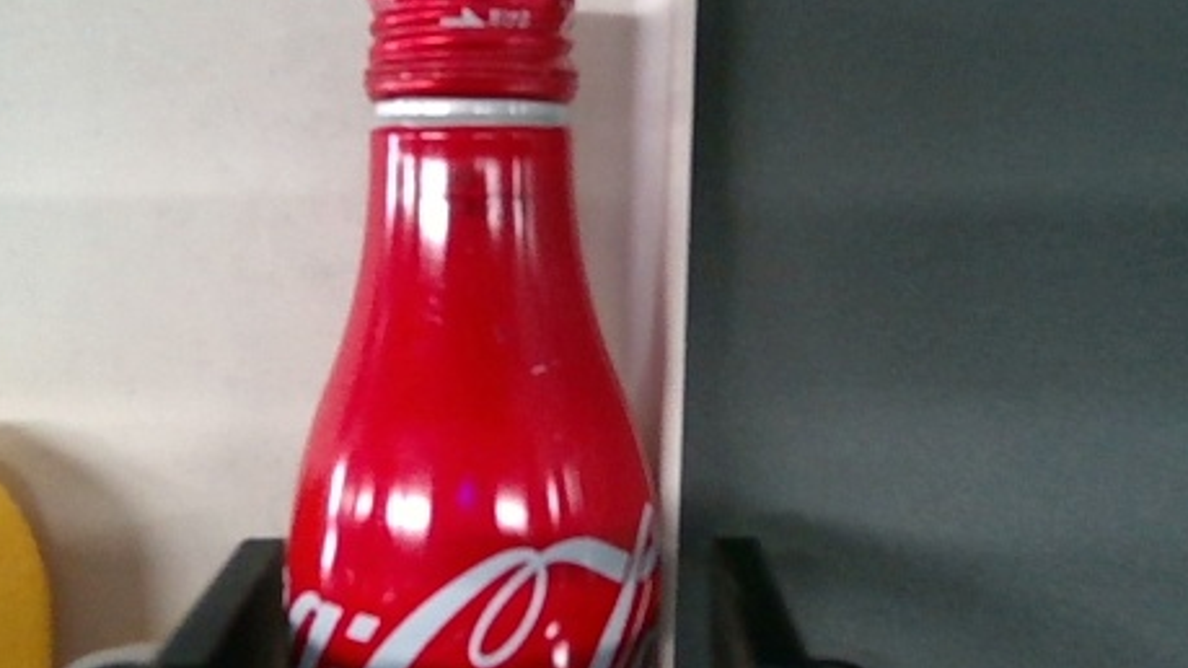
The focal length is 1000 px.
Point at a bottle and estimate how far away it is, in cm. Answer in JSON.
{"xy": [472, 560], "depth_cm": 12.2}
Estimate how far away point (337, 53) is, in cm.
16.7
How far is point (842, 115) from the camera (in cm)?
16.3
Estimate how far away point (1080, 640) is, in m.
0.17
